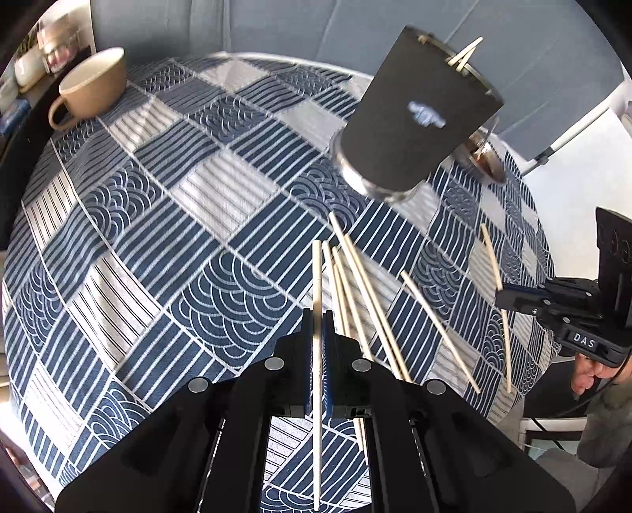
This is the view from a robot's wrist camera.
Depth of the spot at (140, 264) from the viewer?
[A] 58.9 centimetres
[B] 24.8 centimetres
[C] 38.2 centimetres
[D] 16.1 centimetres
[D]

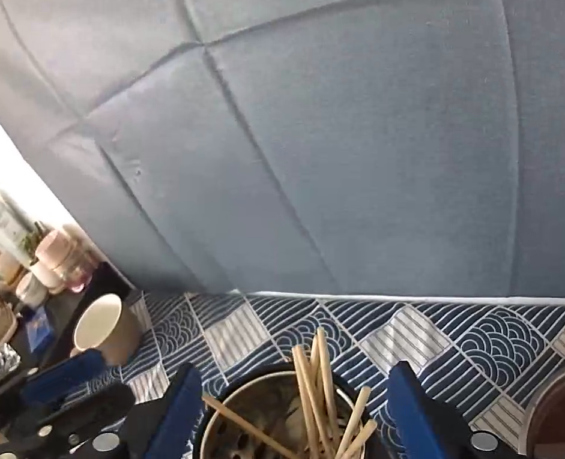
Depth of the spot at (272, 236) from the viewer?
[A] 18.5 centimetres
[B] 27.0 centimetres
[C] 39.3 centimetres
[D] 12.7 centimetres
[C]

